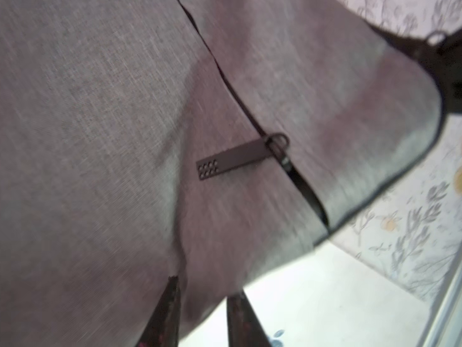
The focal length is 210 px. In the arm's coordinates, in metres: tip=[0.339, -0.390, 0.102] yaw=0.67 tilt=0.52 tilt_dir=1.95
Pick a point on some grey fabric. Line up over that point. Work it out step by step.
Grey fabric: at (73, 103)
Going straight down, the gripper lands at: (201, 257)
Gap right in the picture ≈ -0.067 m
Gap up in the picture ≈ 0.078 m
Picture right, in the arm's axes = (cos(yaw), sin(yaw)) = (cos(0.67), sin(0.67)) = (0.784, 0.621)
Picture up, in the arm's axes = (-sin(yaw), cos(yaw)) = (-0.621, 0.784)
Move = gap right · picture right + gap up · picture up = -0.067 · (0.784, 0.621) + 0.078 · (-0.621, 0.784) = (-0.101, 0.020) m
New position = tip + move = (0.339, -0.390) + (-0.101, 0.020) = (0.238, -0.370) m
Distance to move = √((-0.101)² + 0.020²) = 0.103 m
Already lined up (within 0.02 m)? 0.103 ≥ 0.02, so no
